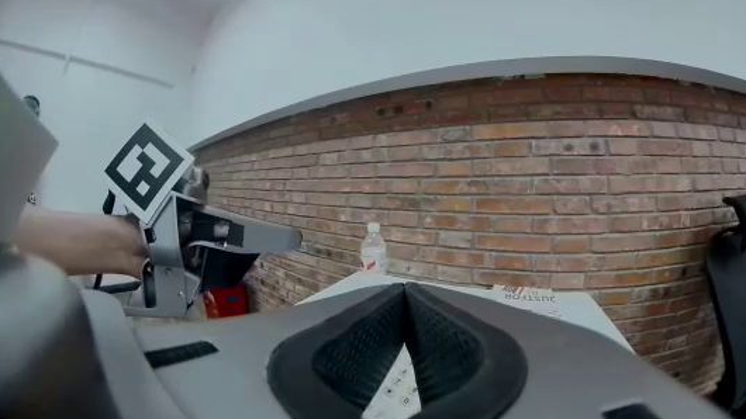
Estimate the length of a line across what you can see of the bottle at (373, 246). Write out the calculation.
Physical size ≈ 13.2 cm
Edge pixels: (373, 222), (373, 272)
Apparent size = 272 - 222 = 50 px
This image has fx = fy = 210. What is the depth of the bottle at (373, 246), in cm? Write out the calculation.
Distance = focal length · physical size / apparent size = 210 · 13.2 / 50 = 55.4 cm
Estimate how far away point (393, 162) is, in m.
0.780
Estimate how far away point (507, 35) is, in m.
0.505
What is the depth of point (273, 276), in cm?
104.0
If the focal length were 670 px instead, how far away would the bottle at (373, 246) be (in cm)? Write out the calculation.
Distance = focal length · physical size / apparent size = 670 · 13.2 / 50 = 176.9 cm
